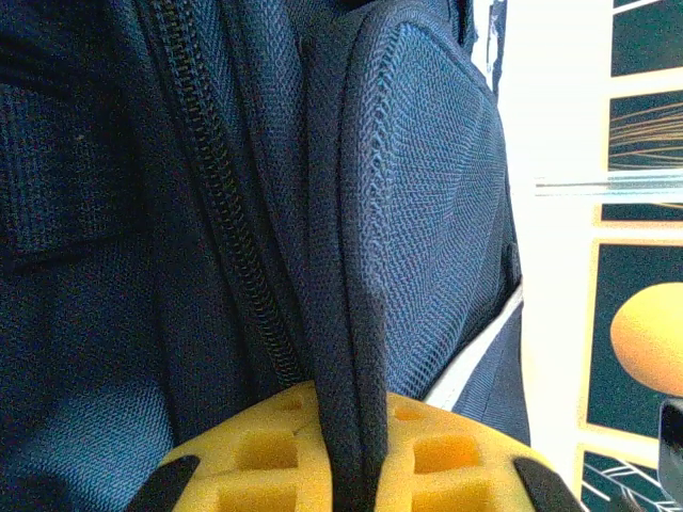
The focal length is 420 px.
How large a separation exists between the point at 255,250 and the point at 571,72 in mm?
582

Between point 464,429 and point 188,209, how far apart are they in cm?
7.1

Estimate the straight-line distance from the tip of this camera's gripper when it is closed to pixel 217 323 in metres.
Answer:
0.036

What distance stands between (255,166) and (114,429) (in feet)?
0.227

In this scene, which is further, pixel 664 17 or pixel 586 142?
pixel 586 142

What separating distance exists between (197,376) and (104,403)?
2.1 cm

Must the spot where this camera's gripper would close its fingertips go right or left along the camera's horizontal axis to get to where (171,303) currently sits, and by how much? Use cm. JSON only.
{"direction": "left", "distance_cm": 4.3}

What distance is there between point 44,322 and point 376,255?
0.074 metres

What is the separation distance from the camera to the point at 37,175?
83mm

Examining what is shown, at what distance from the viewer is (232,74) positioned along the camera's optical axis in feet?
0.271

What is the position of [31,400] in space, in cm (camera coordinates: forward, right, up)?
(8.7, -6.4, -3.0)

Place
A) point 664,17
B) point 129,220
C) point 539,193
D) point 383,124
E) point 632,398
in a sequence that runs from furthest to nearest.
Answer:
point 539,193
point 632,398
point 664,17
point 129,220
point 383,124

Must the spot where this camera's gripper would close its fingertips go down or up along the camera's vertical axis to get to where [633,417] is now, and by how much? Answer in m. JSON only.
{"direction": "down", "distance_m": 0.212}

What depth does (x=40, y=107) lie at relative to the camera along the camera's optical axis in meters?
0.083

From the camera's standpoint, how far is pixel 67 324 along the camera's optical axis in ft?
0.306

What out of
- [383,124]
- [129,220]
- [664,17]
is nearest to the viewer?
[383,124]

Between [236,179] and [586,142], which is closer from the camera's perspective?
[236,179]

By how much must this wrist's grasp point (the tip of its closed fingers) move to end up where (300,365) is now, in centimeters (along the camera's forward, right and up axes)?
(0.1, -1.0, 1.0)

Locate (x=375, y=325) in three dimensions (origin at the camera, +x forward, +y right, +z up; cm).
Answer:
(7.0, 0.6, -1.1)

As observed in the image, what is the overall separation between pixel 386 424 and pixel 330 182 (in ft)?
0.136

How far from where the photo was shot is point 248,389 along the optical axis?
4.11 inches

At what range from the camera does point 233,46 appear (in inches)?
3.16

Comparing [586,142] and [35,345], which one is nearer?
[35,345]

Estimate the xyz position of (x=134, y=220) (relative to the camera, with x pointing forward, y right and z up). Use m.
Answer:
(0.101, -0.049, 0.009)

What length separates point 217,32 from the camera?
0.262ft

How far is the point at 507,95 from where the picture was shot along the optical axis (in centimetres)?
54.3

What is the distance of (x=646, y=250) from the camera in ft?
2.323
